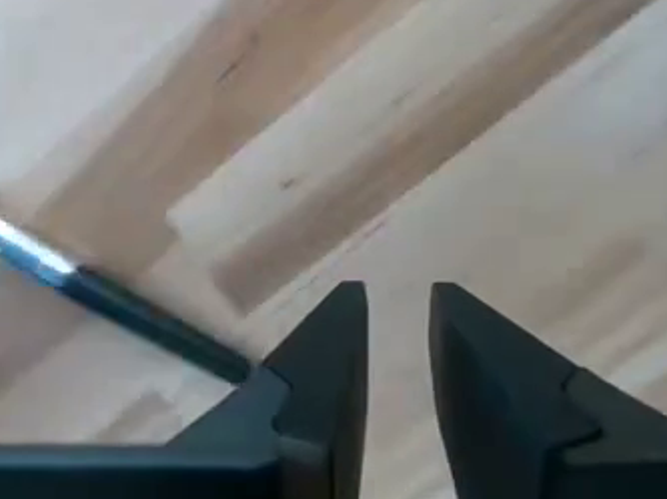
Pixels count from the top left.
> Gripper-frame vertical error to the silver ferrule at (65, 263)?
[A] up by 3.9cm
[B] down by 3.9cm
B
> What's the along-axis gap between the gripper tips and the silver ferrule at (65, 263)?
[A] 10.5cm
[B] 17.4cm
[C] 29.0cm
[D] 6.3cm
A
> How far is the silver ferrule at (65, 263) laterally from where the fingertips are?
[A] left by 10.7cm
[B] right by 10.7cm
A
